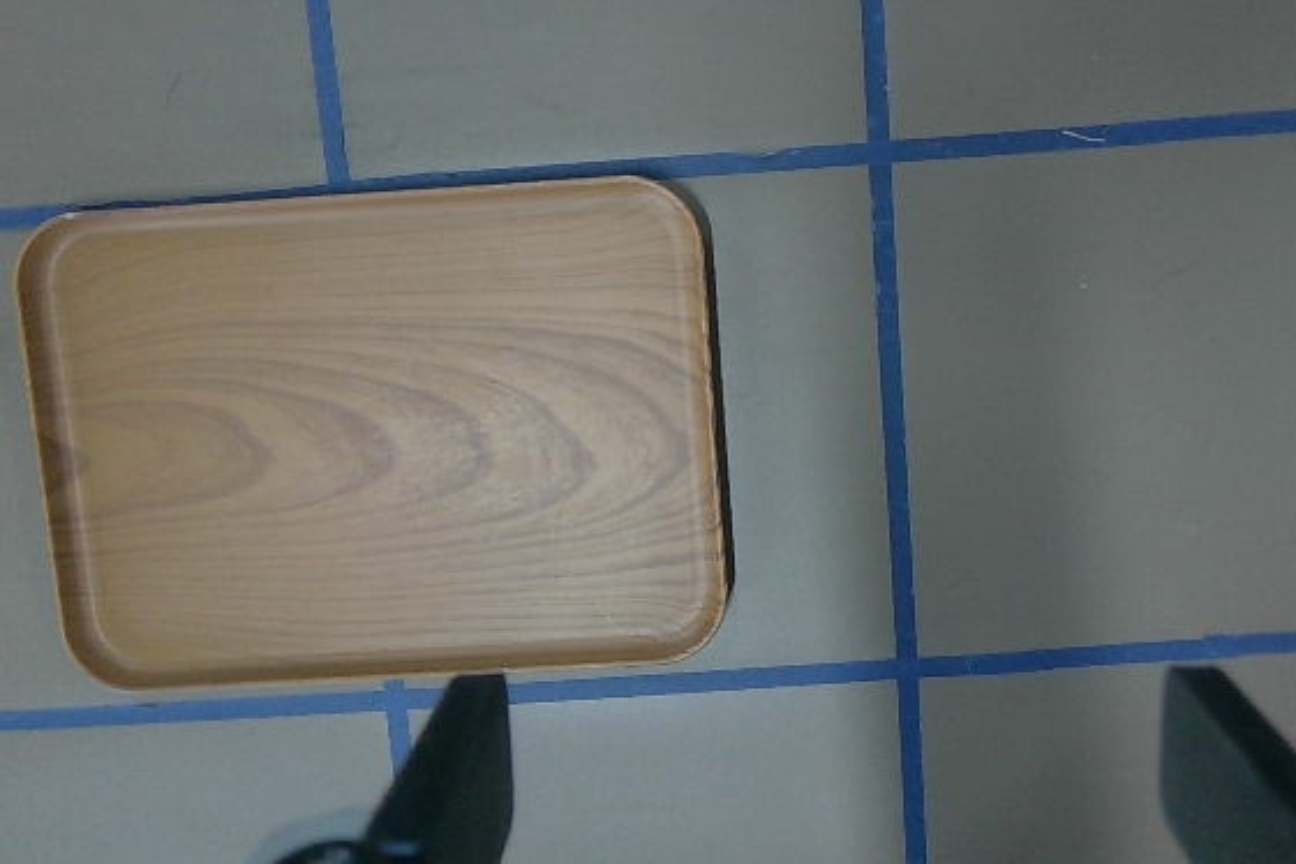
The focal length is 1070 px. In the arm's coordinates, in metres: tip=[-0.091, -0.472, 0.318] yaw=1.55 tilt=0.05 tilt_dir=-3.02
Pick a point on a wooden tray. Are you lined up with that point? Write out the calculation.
Wooden tray: at (361, 435)
Where the gripper would land: (784, 393)
Error right in the picture ≈ -0.196 m
Error up in the picture ≈ -0.017 m
Picture right, in the arm's axes = (cos(yaw), sin(yaw)) = (cos(1.55), sin(1.55)) = (0.021, 1.000)
Picture up, in the arm's axes = (-sin(yaw), cos(yaw)) = (-1.000, 0.021)
Move = error right × picture right + error up × picture up = -0.196 × (0.021, 1.000) + (-0.017) × (-1.000, 0.021) = (0.013, -0.196) m
New position = tip + move = (-0.091, -0.472) + (0.013, -0.196) = (-0.078, -0.668) m
Length of the move = √(0.013² + (-0.196)²) = 0.196 m
Lined up (within 0.02 m)? 0.196 ≥ 0.02, so no
